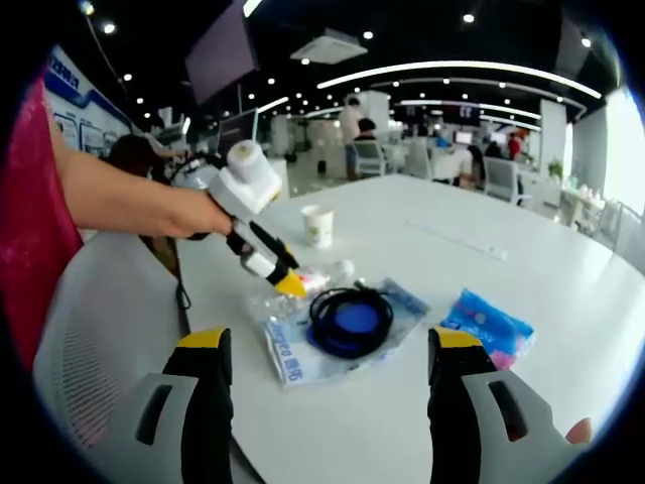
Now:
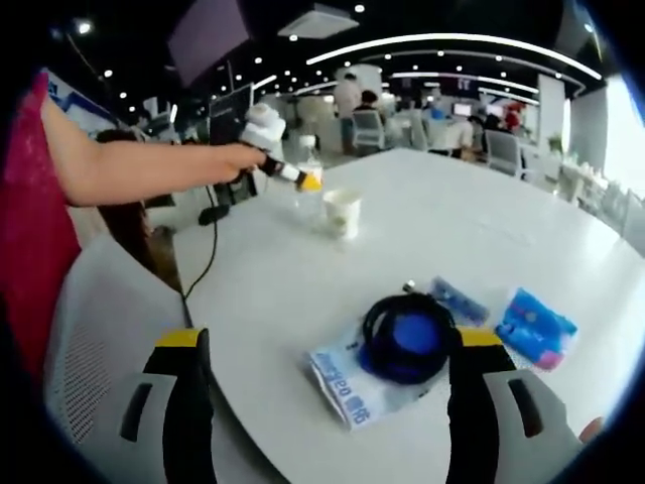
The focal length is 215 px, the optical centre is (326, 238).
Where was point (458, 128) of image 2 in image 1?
[458, 156]
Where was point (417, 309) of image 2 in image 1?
[363, 300]
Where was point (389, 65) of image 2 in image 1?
[396, 92]
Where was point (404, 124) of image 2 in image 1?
[405, 152]
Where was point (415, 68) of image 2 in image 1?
[422, 95]
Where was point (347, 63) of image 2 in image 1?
[356, 88]
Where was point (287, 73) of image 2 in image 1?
[299, 95]
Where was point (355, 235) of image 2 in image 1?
[328, 244]
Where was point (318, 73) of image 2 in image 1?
[329, 97]
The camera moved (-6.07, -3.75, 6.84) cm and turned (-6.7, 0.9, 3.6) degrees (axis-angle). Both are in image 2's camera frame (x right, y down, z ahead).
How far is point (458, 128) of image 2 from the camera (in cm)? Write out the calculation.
Same point in image 1: (458, 156)
Lens distortion: too large to triangulate
Depth by eye ≈ 189.4 cm
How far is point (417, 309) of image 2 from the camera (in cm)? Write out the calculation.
Same point in image 1: (363, 300)
Lens distortion: too large to triangulate
Depth by eye ≈ 24.3 cm
